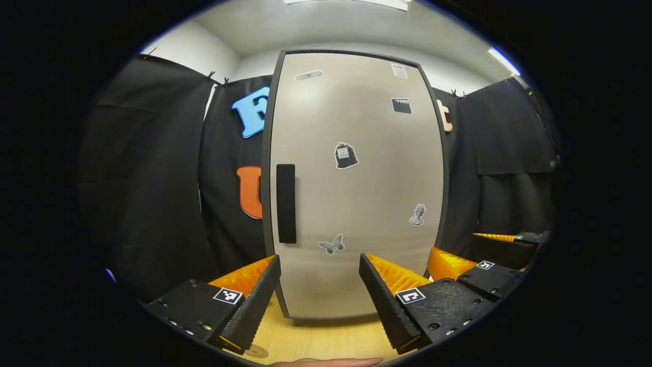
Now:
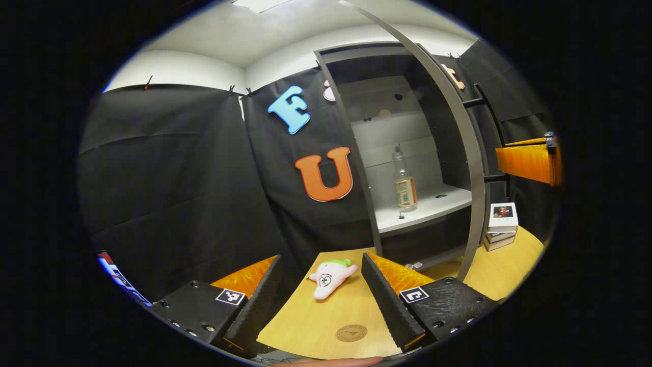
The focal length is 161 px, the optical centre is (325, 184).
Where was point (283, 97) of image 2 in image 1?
[252, 96]
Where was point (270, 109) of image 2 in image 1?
[234, 105]
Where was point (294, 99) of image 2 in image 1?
[261, 101]
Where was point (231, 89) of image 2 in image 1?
[210, 76]
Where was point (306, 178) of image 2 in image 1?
[243, 188]
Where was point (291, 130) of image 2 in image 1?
[245, 133]
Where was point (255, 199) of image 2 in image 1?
[189, 197]
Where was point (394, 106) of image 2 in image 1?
hidden
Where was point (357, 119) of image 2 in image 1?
hidden
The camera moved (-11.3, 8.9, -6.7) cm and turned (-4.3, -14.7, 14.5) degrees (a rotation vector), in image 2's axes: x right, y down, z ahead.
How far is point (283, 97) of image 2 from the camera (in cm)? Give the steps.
Same point in image 1: (252, 96)
Lens distortion: too large to triangulate
Estimated depth ≈ 92.2 cm
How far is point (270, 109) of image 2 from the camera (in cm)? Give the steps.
Same point in image 1: (234, 105)
Lens distortion: too large to triangulate
Estimated depth ≈ 95.2 cm
